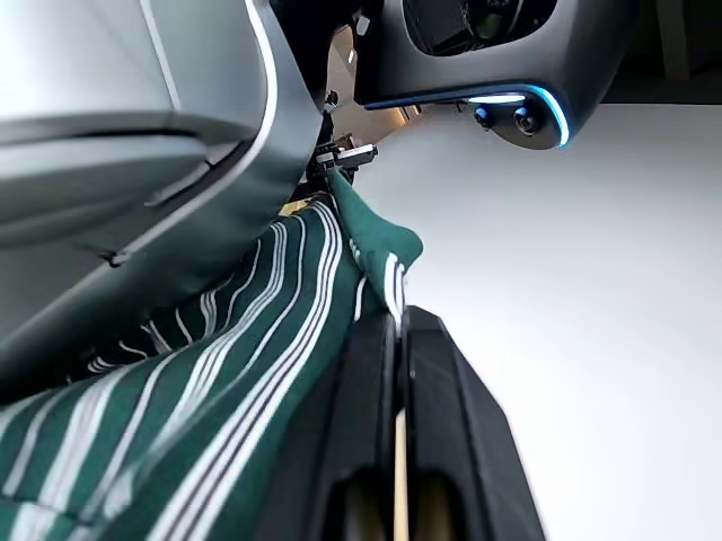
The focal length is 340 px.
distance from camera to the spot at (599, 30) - 127 mm
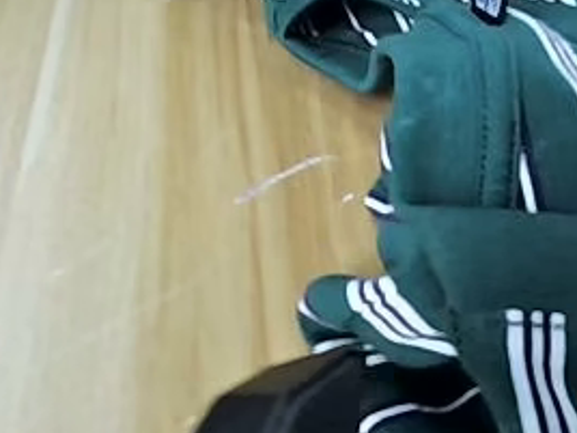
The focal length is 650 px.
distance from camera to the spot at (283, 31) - 244 mm
